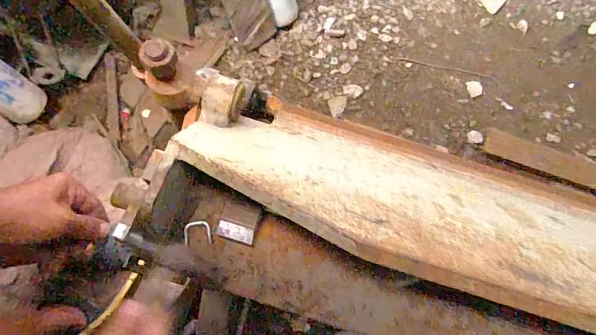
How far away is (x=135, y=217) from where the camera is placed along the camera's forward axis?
1.355 ft

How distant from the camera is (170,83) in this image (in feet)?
1.538

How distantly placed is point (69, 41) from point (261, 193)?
1325 mm

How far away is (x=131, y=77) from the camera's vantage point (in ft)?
4.678

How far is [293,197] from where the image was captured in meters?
0.357

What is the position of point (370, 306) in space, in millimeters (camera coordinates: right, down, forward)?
(86, 165, 468)

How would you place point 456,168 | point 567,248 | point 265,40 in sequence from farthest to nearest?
point 265,40 → point 456,168 → point 567,248

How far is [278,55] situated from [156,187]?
1.237 metres

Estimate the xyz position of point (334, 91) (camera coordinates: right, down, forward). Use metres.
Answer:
(0.140, -0.290, 1.502)

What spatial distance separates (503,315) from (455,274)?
0.225 metres

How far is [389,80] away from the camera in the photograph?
153.2cm

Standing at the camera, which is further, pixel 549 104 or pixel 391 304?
pixel 549 104

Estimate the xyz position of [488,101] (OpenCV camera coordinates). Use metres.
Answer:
(0.721, -0.249, 1.493)

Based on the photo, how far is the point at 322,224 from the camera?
0.335m

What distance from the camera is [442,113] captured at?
4.854ft

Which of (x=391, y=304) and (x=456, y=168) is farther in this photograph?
(x=456, y=168)

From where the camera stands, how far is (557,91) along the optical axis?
1565 mm

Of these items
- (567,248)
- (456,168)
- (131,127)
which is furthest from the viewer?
(131,127)

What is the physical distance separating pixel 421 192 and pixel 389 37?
1.269 m

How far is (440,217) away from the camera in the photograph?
1.351 ft

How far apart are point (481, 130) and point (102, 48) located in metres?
1.394

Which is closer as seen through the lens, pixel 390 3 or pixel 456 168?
pixel 456 168

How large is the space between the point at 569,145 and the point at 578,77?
341mm
